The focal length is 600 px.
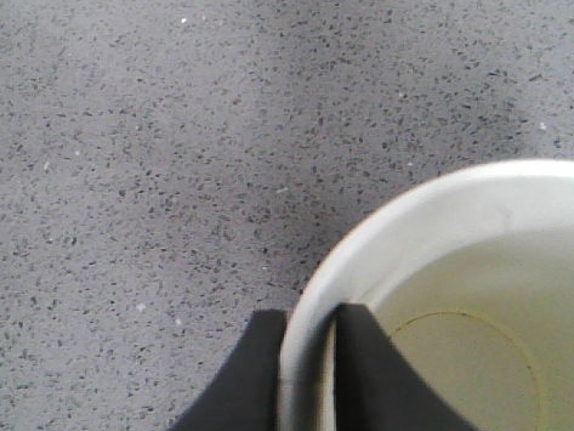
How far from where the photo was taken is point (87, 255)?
26.3 cm

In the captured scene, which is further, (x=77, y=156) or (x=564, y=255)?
(x=77, y=156)

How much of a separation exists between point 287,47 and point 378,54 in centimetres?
4.2

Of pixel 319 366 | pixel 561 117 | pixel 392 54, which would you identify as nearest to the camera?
pixel 319 366

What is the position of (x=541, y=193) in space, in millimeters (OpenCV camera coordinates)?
(47, -4, 109)

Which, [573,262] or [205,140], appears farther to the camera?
[205,140]

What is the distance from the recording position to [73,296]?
260 millimetres

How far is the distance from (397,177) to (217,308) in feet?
0.301

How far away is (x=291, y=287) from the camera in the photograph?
9.60 inches

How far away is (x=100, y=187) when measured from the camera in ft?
0.889

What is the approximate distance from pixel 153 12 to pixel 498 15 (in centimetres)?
16.2

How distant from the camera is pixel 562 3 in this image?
0.255 m

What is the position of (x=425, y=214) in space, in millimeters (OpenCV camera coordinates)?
(25, 0, 110)

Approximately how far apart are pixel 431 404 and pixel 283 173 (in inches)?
7.20

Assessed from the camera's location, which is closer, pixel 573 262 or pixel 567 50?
pixel 573 262

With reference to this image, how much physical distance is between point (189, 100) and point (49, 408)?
0.143m

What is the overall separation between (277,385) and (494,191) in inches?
2.07

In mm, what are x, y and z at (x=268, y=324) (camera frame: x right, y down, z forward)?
(-3, 20, 108)

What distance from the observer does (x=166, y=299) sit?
0.826ft

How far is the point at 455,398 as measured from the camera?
180 millimetres

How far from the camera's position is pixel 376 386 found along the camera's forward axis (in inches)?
3.43

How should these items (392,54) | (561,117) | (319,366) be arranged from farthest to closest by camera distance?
(392,54) → (561,117) → (319,366)

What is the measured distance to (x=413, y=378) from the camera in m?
0.090
